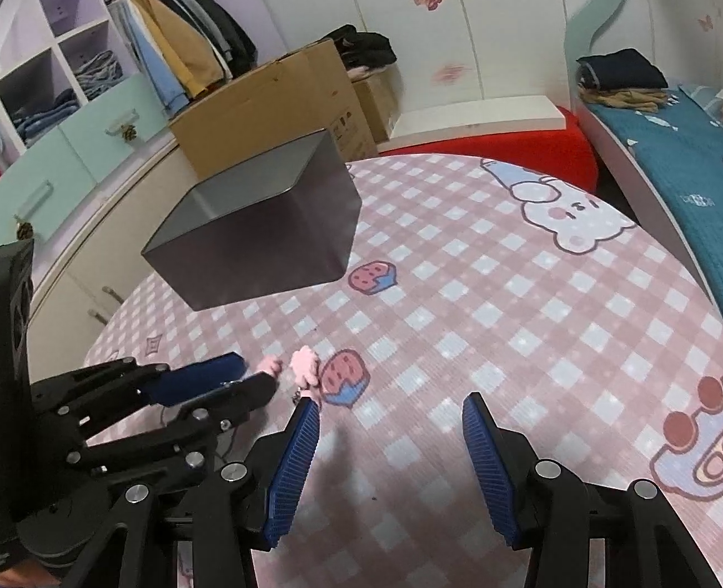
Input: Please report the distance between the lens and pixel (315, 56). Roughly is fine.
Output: 76 cm
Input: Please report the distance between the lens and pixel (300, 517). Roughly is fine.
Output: 12 cm
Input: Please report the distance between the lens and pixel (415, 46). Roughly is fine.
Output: 113 cm
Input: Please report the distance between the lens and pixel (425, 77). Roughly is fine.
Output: 123 cm
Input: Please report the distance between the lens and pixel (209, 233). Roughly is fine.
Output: 20 cm
